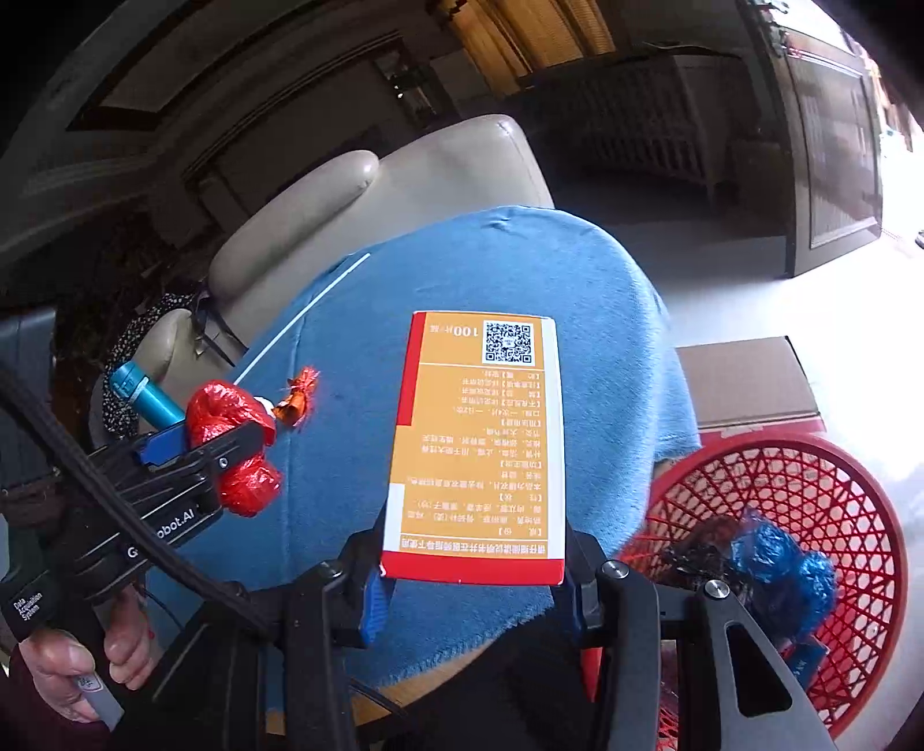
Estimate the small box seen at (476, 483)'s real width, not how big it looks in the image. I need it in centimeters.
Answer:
The small box seen at (476, 483): about 4.5 centimeters.
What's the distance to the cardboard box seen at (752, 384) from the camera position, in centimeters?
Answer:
33.0 centimeters or so.
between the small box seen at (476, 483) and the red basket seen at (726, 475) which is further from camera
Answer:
I think the red basket.
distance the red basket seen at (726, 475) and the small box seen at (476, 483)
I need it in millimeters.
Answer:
They're about 226 millimeters apart.
